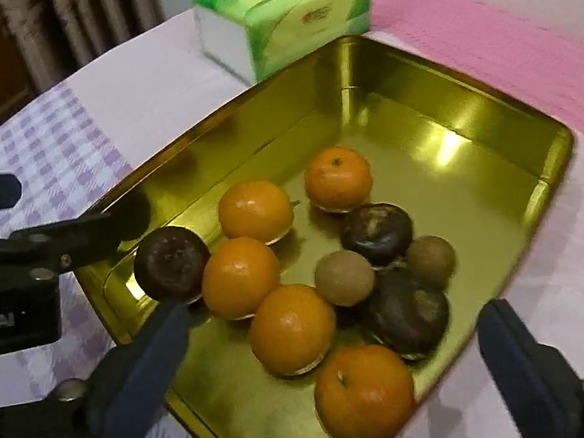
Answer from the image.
Q: is the gold tray near column 476, row 87 down or up from the small brown longan in the frame
A: Up.
Q: In the picture, would the small brown longan be moved right or left to get to the gold tray near column 476, row 87?
A: Right.
Q: Looking at this image, is the small brown longan too wide for a gripper whose fingers open to 10 mm?
A: Yep.
